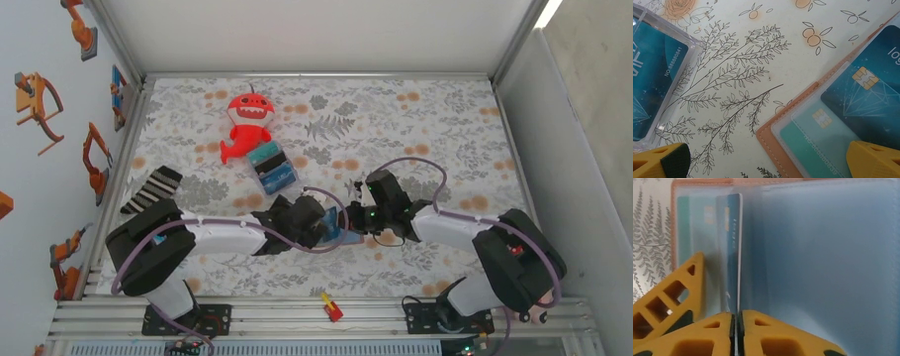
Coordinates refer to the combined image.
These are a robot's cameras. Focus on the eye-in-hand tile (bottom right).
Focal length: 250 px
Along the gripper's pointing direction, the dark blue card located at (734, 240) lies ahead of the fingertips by 3.4 cm.
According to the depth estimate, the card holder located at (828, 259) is 9.9 cm from the camera.
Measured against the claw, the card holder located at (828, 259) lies right.
